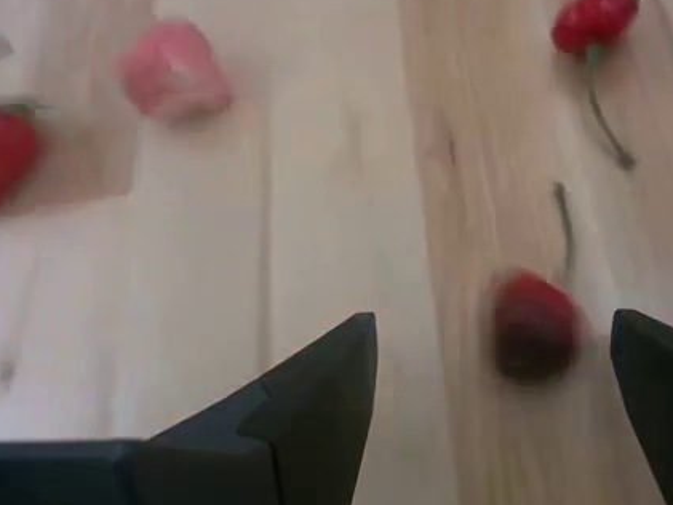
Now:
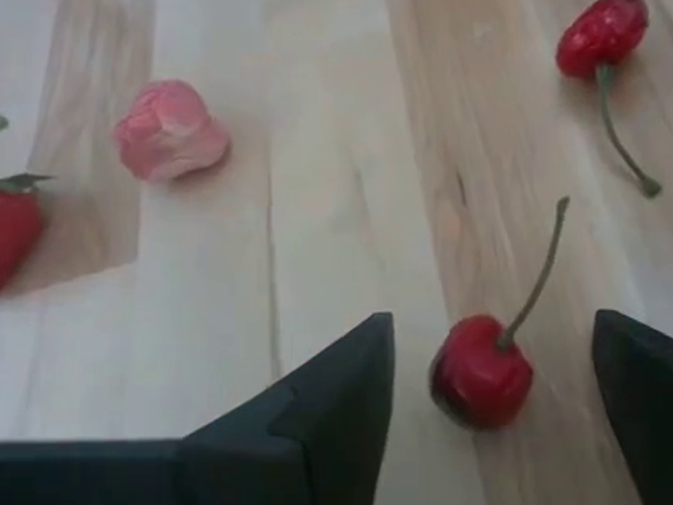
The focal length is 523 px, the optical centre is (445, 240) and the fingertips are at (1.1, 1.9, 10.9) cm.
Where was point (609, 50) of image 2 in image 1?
[601, 31]
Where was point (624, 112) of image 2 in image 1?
[609, 89]
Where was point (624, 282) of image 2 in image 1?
[594, 248]
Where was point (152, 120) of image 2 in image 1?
[158, 58]
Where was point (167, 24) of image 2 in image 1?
out of view
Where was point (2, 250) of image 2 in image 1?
[0, 172]
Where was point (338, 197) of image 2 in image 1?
[335, 147]
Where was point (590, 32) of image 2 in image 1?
[585, 13]
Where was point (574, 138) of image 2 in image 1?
[561, 110]
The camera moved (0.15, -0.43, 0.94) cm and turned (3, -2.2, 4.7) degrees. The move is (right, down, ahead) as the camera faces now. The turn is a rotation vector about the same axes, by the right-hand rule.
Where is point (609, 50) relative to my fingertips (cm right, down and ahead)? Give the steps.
In image 1: (601, 31)
Lens distortion: small
Corrected for the turn = (601, 31) rotated by (-3, 2.2, -4.7) degrees = (603, 47)
Shift in x = 603 - 609 = -6 px, too small to triangulate
Estimated depth ≈ 12.5 cm
Right of the camera = (x - centre x) × depth / focal length = (609 - 445) × 12.5 / 523 = 3.9 cm
Down from the camera = (y - centre y) × depth / focal length = (50 - 240) × 12.5 / 523 = -4.5 cm
From the fingertips = (right, down, depth) - fingertips = (3.9, -4.5, 12.5) - (1.1, 1.9, 10.9) = (2.8, -6.4, 1.6) cm
Between the fingers? no
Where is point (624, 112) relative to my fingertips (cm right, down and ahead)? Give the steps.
In image 1: (609, 89)
Lens distortion: small
Corrected for the turn = (609, 89) rotated by (-3, 2.2, -4.7) degrees = (617, 103)
Shift in y = 103 - 112 = -9 px, too small to triangulate
Estimated depth ≈ 13.5 cm
Right of the camera = (x - centre x) × depth / focal length = (624 - 445) × 13.5 / 523 = 4.6 cm
Down from the camera = (y - centre y) × depth / focal length = (112 - 240) × 13.5 / 523 = -3.3 cm
From the fingertips = (right, down, depth) - fingertips = (4.6, -3.3, 13.5) - (1.1, 1.9, 10.9) = (3.5, -5.2, 2.6) cm
Between the fingers? no
